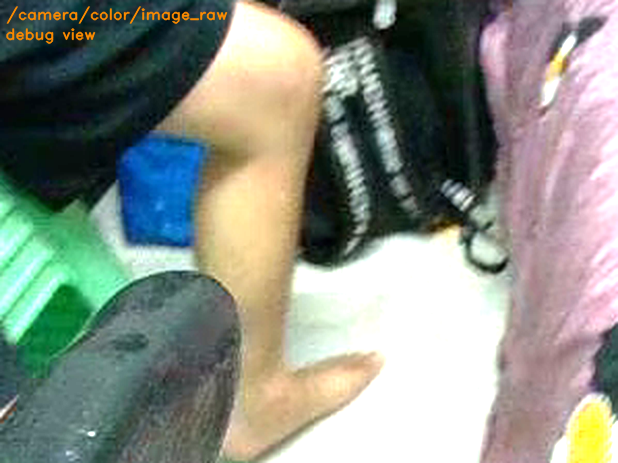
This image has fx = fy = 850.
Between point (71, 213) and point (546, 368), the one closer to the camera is point (546, 368).
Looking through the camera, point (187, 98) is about 76.2 centimetres away.
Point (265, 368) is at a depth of 92.1 centimetres.
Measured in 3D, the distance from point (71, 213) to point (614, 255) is 48.5 centimetres.
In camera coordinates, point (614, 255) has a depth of 57.5 centimetres.
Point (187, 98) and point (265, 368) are 31.3 centimetres apart.
